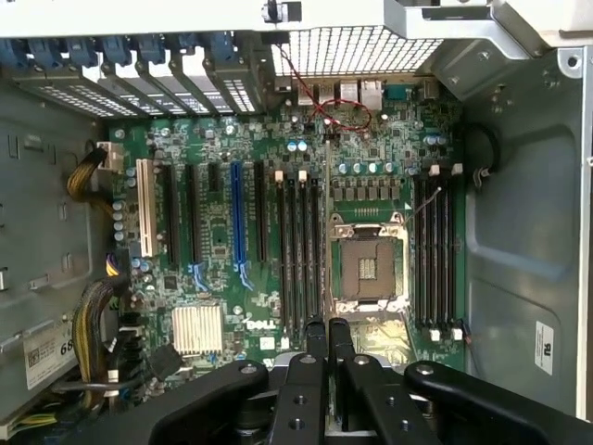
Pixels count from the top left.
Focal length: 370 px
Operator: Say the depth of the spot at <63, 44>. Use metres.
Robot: 0.209 m
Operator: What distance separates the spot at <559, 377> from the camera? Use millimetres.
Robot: 216 mm
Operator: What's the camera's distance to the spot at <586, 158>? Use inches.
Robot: 7.2 in
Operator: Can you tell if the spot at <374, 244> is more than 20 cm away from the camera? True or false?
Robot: True
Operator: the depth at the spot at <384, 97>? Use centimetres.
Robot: 32.4 cm
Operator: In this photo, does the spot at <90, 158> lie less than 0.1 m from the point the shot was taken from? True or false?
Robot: False
